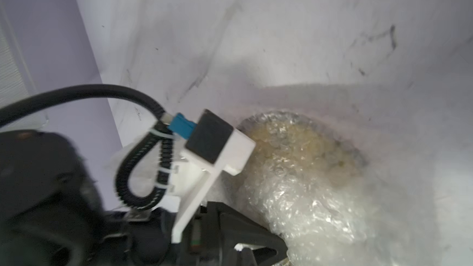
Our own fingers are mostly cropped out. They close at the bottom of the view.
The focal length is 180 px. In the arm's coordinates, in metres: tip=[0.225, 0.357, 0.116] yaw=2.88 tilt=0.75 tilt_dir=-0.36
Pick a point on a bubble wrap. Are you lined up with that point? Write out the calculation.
Bubble wrap: at (304, 187)
Spot straight below the gripper: (315, 185)
Error right in the image ≈ -0.009 m
Error up in the image ≈ -0.006 m
Image right, in the arm's axes = (cos(yaw), sin(yaw)) = (cos(2.88), sin(2.88)) = (-0.966, 0.259)
Image up, in the arm's axes = (-sin(yaw), cos(yaw)) = (-0.259, -0.966)
Move = error right · image right + error up · image up = -0.009 · (-0.966, 0.259) + (-0.006) · (-0.259, -0.966) = (0.010, 0.003) m
New position = tip + move = (0.225, 0.357) + (0.010, 0.003) = (0.235, 0.360) m
Length of the move = √(0.010² + 0.003²) = 0.010 m
Lined up (within 0.02 m)? 0.010 < 0.02, so yes
